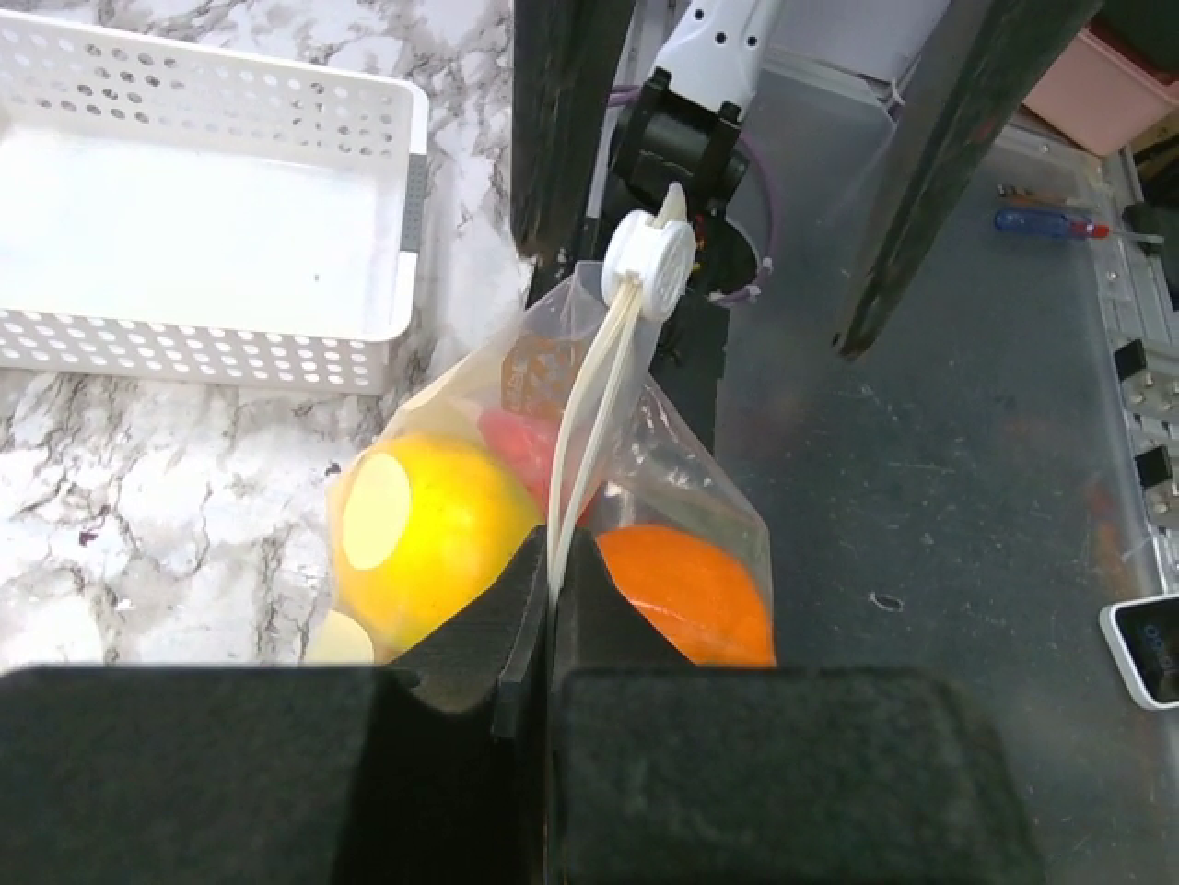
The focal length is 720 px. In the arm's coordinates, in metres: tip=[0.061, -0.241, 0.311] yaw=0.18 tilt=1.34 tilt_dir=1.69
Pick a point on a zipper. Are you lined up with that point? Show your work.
Zipper: at (586, 424)
Going straight down, the gripper lands at: (562, 543)
Error right in the image: about -0.002 m
Error up in the image: about 0.011 m
Image right, in the arm's axes = (cos(yaw), sin(yaw)) = (cos(0.18), sin(0.18)) = (0.984, 0.179)
Image up, in the arm's axes = (-sin(yaw), cos(yaw)) = (-0.179, 0.984)
Move = error right * image right + error up * image up = -0.002 * (0.984, 0.179) + 0.011 * (-0.179, 0.984) = (-0.004, 0.010) m
Target = tip + move = (0.061, -0.241) + (-0.004, 0.010) = (0.057, -0.231) m
Length of the move = sqrt((-0.004)^2 + 0.010^2) = 0.011 m
Lined up (within 0.02 m)? 0.011 < 0.02, so yes
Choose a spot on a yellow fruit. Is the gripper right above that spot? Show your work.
Yellow fruit: at (424, 535)
Going straight down, the gripper lands at: (562, 543)
Error right in the image: about -0.028 m
Error up in the image: about 0.007 m
Image right, in the arm's axes = (cos(yaw), sin(yaw)) = (cos(0.18), sin(0.18)) = (0.984, 0.179)
Image up, in the arm's axes = (-sin(yaw), cos(yaw)) = (-0.179, 0.984)
Move = error right * image right + error up * image up = -0.028 * (0.984, 0.179) + 0.007 * (-0.179, 0.984) = (-0.029, 0.002) m
Target = tip + move = (0.061, -0.241) + (-0.029, 0.002) = (0.032, -0.239) m
Length of the move = sqrt((-0.029)^2 + 0.002^2) = 0.029 m
Lined up (within 0.02 m)? 0.029 >= 0.02, so no
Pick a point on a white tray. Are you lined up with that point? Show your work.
White tray: at (203, 332)
Going straight down, the gripper lands at: (562, 543)
Error right in the image: about -0.160 m
Error up in the image: about 0.183 m
Image right, in the arm's axes = (cos(yaw), sin(yaw)) = (cos(0.18), sin(0.18)) = (0.984, 0.179)
Image up, in the arm's axes = (-sin(yaw), cos(yaw)) = (-0.179, 0.984)
Move = error right * image right + error up * image up = -0.160 * (0.984, 0.179) + 0.183 * (-0.179, 0.984) = (-0.190, 0.151) m
Target = tip + move = (0.061, -0.241) + (-0.190, 0.151) = (-0.129, -0.090) m
Length of the move = sqrt((-0.190)^2 + 0.151^2) = 0.243 m
Lined up (within 0.02 m)? 0.243 >= 0.02, so no
